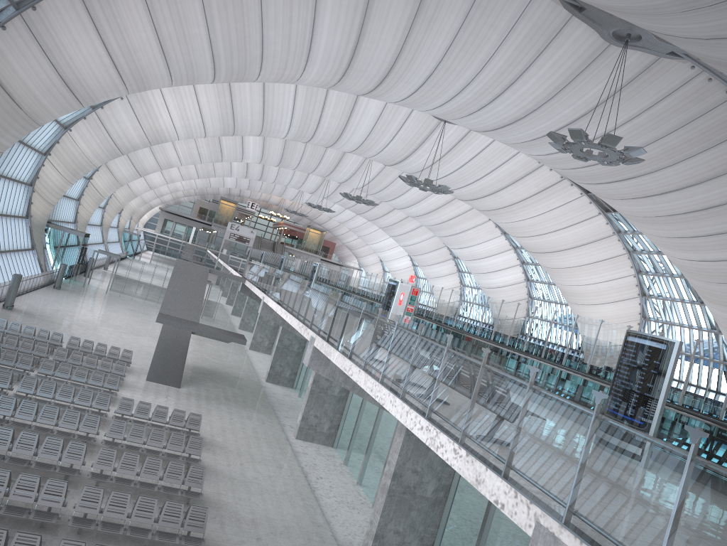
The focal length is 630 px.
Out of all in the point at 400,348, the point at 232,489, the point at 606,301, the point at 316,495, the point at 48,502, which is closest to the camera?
the point at 400,348

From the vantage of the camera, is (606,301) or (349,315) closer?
(349,315)

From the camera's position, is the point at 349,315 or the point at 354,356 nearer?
the point at 354,356

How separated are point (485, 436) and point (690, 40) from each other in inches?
851

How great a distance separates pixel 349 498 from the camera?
64.1 ft

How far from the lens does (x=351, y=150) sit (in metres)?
51.6

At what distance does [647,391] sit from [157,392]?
66.3ft

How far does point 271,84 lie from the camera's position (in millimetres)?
42411

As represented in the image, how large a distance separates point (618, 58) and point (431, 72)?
8.36 m

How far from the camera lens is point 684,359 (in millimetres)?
12185

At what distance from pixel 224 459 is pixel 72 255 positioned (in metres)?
35.7

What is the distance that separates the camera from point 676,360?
8.98 m

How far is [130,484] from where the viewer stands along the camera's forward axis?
572 inches

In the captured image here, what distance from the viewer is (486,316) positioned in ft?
66.2

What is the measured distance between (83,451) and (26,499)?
260cm

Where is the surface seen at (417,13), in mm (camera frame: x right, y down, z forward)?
(2234, -10815, 26240)

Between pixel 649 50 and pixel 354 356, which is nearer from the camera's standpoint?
pixel 354 356

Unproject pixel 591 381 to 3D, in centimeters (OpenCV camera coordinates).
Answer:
(442, 210, 1223)

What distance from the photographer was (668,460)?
407 cm

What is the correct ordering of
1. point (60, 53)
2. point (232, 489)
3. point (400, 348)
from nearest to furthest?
point (400, 348) → point (232, 489) → point (60, 53)

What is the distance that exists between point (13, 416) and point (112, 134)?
3081 centimetres

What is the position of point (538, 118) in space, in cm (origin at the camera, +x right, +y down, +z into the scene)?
(896, -791, 3223)

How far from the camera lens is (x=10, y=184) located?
3836 centimetres
